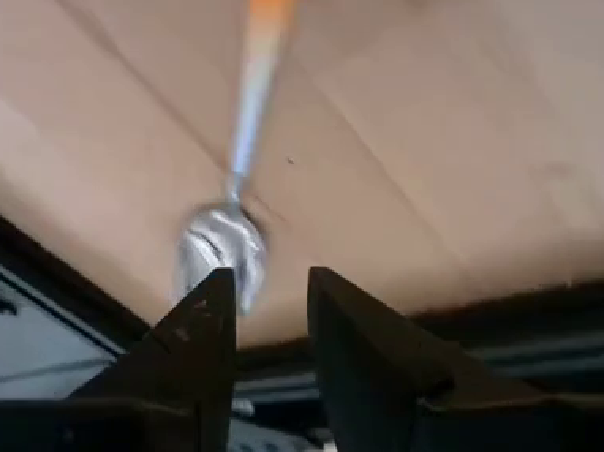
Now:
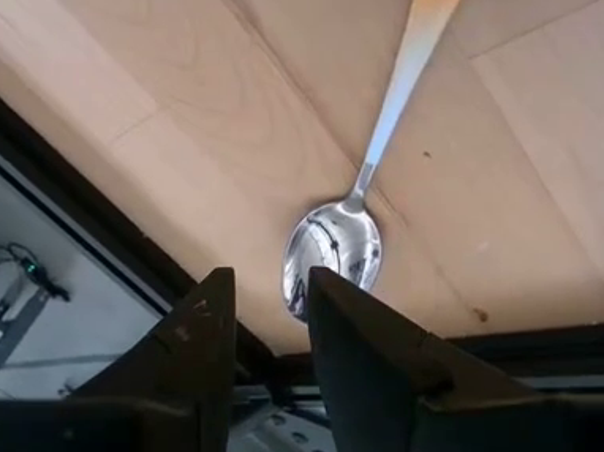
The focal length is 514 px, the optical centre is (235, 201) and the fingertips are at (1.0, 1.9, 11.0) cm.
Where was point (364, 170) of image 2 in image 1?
[234, 180]
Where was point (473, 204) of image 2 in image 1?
[339, 205]
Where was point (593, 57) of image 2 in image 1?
[412, 70]
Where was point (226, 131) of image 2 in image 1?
[104, 150]
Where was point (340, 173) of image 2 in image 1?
[215, 182]
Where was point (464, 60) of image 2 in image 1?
[306, 79]
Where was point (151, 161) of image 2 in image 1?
[41, 182]
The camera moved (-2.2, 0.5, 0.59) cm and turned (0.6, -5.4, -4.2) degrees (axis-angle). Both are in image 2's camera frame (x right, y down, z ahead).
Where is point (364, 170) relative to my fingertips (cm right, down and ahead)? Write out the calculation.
In image 1: (234, 180)
Lens distortion: small
Without the rotation = (234, 180) rotated by (-0.6, 5.4, 4.2) degrees = (284, 187)
Shift in x = 284 − 364 = -80 px
Pixels from centre = 284 − 235 = 49 px
Depth = (focal length × move right − pixels from centre × move ahead) ÷ shift = (514 × (-2.2) − 49 × 0.59) ÷ (-80) = (-1130.8 − 28.91) ÷ (-80) = -1159.71 ÷ (-80) = 14.5 cm
Right of the camera = (x − centre x) × depth ÷ focal length = (364 − 235) × 14.5 ÷ 514 = 3.6 cm
Down from the camera = (y − centre y) × depth ÷ focal length = (170 − 201) × 14.5 ÷ 514 = -0.9 cm
From the fingertips = (right, down, depth) − fingertips = (3.6, -0.9, 14.5) − (1.0, 1.9, 11.0) = (2.6, -2.8, 3.5) cm
If I closed now, would that point be between the fingertips? no
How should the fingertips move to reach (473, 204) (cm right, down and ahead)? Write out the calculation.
In image 1: (339, 205)
Lens distortion: small
Without the rotation = (339, 205) rotated by (-0.6, 5.4, 4.2) degrees = (390, 220)
Shift in x = 390 − 473 = -83 px
Pixels from centre = 390 − 235 = 155 px
Depth = (focal length × move right − pixels from centre × move ahead) ÷ shift = (514 × (-2.2) − 155 × 0.59) ÷ (-83) = (-1130.8 − 91.45) ÷ (-83) = -1222.25 ÷ (-83) = 14.7 cm
Right of the camera = (x − centre x) × depth ÷ focal length = (473 − 235) × 14.7 ÷ 514 = 6.8 cm
Down from the camera = (y − centre y) × depth ÷ focal length = (204 − 201) × 14.7 ÷ 514 = 0.1 cm
From the fingertips = (right, down, depth) − fingertips = (6.8, 0.1, 14.7) − (1.0, 1.9, 11.0) = (5.8, -1.8, 3.7) cm
If I closed now, would that point be between the fingertips? no
